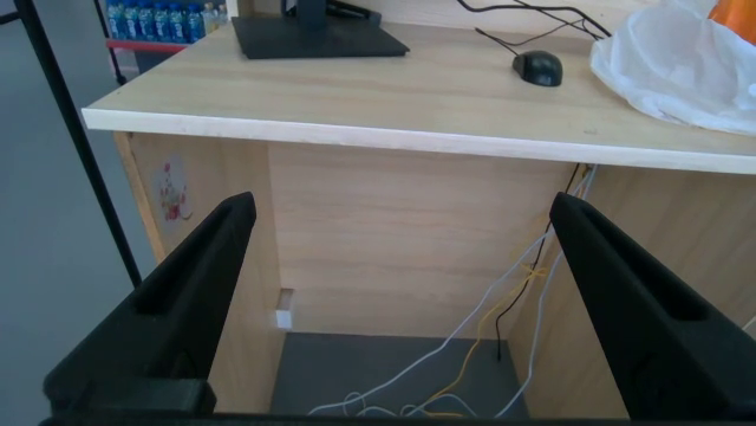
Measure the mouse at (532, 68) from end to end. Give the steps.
Actual size ~ 5.8 cm
Edge pixels: (514, 68), (561, 68)
Apparent size = 561 - 514 = 47 px
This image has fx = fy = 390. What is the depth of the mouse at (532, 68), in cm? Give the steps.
Depth = focal length * actual size / apparent size = 390 * 5.8 / 47 = 48.1 cm
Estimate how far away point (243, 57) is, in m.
0.491
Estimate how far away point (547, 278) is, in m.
1.042
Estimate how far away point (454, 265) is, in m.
1.083
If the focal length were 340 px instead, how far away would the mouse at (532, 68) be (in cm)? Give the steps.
Depth = focal length * actual size / apparent size = 340 * 5.8 / 47 = 42.0 cm
